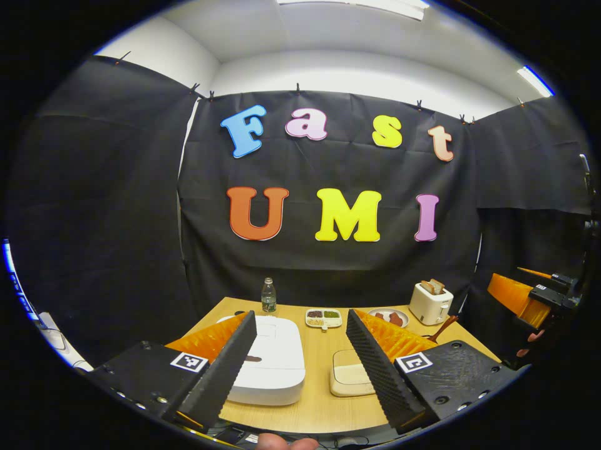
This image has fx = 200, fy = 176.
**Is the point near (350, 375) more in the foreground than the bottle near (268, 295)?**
yes

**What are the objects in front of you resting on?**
They are on a light wooden table.

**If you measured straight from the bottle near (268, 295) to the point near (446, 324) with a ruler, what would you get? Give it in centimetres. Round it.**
around 63 centimeters

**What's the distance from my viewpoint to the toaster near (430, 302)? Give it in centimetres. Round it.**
around 61 centimeters

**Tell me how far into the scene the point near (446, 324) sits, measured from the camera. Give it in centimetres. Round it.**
around 40 centimeters

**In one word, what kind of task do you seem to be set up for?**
Manipulation

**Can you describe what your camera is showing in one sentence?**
My orange-padded gripper is in front of a table with a toaster, a bottle and several containers, and colourful letters hang on a black curtain behind it.

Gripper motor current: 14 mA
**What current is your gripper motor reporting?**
14 mA

